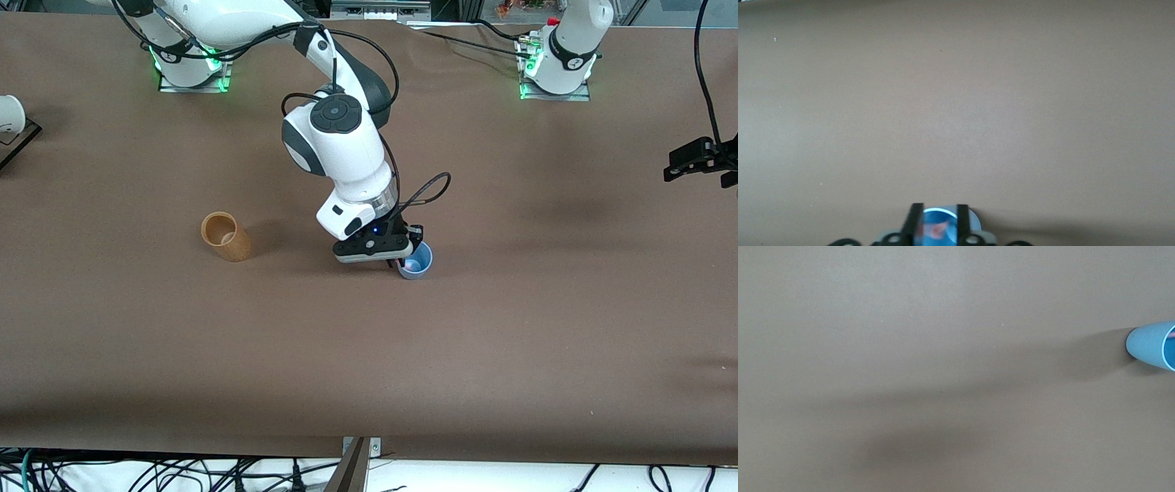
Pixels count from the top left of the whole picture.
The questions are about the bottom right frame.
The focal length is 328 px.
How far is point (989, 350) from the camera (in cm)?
55.5
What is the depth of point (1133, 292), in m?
0.547
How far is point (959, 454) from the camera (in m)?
0.600
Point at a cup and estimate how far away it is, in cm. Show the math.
Pixel: (1153, 345)
Opposite edges: (1162, 322), (1162, 367)
Size in pixels = 367 - 322 = 45 px
Physical size ~ 7.1 cm
Distance from the camera = focal length * physical size / size in pixels = 328 * 7.1 / 45 = 51.8 cm
